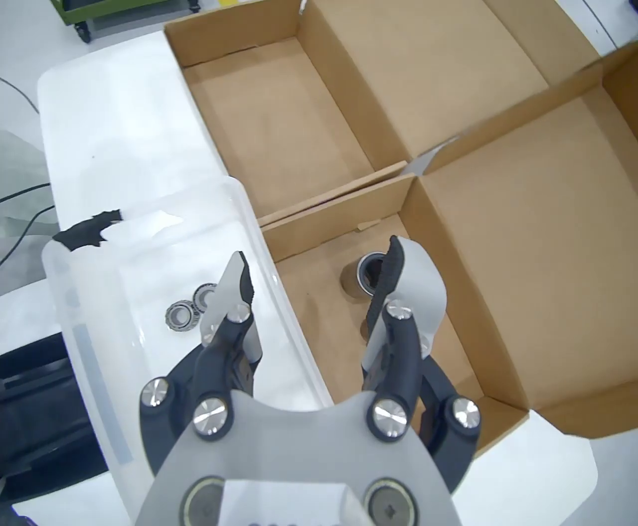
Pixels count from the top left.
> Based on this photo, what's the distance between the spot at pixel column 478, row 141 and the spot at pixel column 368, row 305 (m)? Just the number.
0.225
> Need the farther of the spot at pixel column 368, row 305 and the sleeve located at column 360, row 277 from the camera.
spot at pixel column 368, row 305
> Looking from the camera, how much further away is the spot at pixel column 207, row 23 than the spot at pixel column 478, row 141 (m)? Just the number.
0.072
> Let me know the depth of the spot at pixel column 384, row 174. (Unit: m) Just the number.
0.286
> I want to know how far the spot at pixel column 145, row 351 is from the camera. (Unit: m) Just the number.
0.282
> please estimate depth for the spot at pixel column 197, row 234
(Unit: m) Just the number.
0.314
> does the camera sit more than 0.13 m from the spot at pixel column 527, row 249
yes
